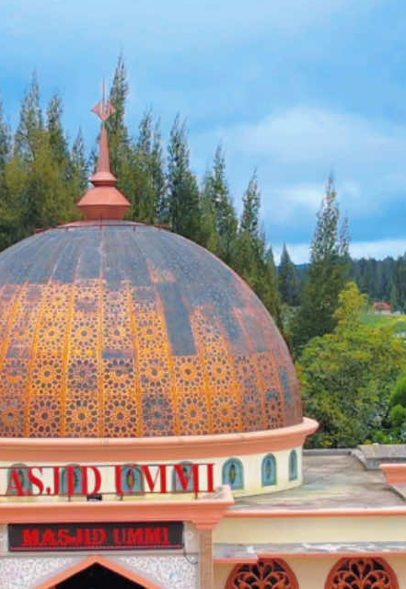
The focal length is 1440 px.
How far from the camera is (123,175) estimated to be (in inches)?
2363

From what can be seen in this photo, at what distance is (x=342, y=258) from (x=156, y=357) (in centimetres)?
3892

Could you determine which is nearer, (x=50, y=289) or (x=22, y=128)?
(x=50, y=289)

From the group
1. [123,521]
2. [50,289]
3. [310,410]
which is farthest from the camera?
[310,410]

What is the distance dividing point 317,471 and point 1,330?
874 centimetres

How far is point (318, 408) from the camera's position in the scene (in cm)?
5349

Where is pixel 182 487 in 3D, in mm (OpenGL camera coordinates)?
(-363, -3460, -25688)

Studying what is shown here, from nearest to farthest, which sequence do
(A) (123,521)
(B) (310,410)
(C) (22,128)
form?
(A) (123,521) < (B) (310,410) < (C) (22,128)

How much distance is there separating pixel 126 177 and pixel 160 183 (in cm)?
550

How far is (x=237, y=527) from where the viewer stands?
2709 centimetres

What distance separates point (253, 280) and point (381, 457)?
27.3m

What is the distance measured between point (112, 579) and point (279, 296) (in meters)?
32.7

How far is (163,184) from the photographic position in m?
65.4

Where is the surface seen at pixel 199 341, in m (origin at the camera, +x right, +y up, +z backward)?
(-0.08, -0.97, -29.36)

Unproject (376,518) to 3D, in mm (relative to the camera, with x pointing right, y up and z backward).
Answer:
(3210, -4165, -26750)

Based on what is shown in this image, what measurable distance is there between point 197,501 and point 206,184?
138 ft

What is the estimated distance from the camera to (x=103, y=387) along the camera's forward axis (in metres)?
28.2

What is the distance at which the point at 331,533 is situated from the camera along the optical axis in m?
26.9

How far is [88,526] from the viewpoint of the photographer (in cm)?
2531

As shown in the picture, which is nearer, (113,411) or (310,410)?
(113,411)

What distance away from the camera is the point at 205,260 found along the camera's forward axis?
32.1 meters

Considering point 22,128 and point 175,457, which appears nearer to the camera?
point 175,457

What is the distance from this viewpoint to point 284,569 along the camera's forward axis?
26.7 meters
